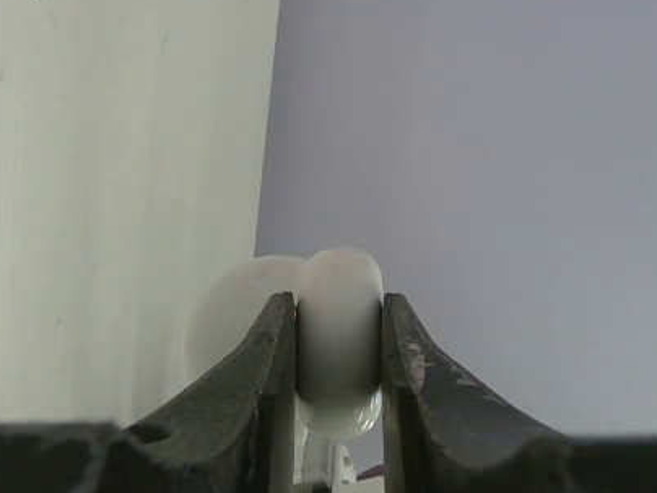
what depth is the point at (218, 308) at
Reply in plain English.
In this image, the depth of the point at (218, 308) is roughly 167 mm.
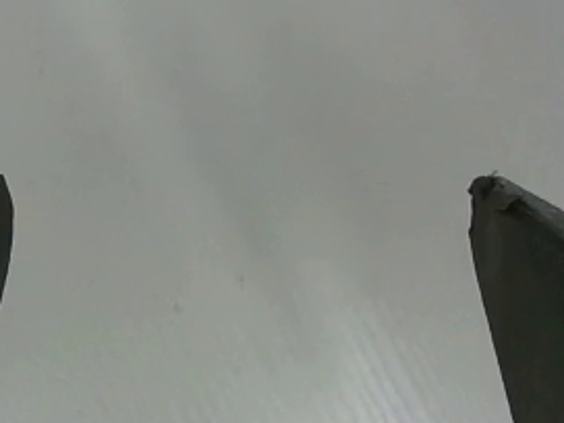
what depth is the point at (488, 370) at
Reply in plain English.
In this image, the depth of the point at (488, 370) is roughly 315 mm.
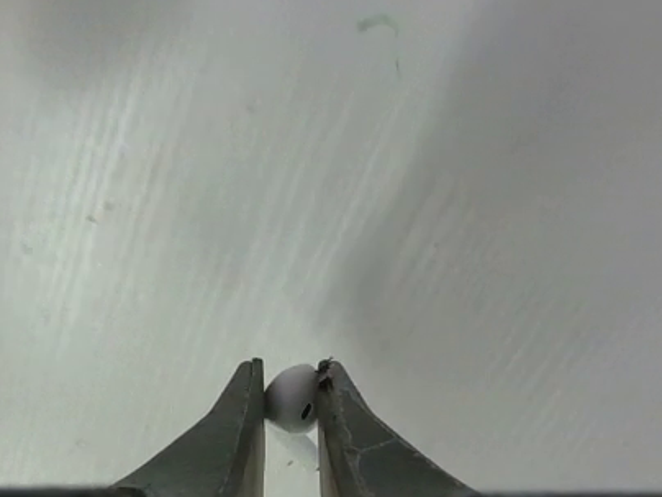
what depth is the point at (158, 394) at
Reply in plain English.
In this image, the depth of the point at (158, 394) is roughly 200 mm.
